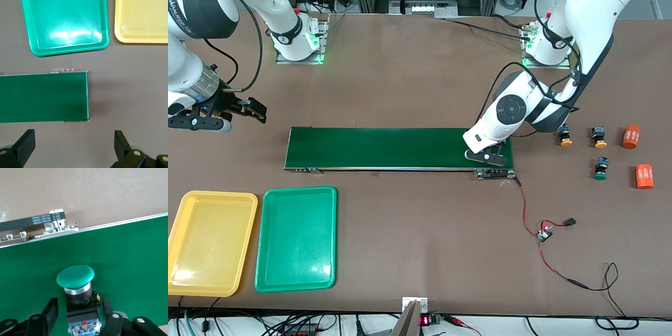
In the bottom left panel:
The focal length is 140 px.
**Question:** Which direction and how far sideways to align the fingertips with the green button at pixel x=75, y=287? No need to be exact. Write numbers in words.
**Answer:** Two millimetres left

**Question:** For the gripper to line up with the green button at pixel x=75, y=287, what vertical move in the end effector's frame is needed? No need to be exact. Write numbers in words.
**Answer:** Thirty-one millimetres up

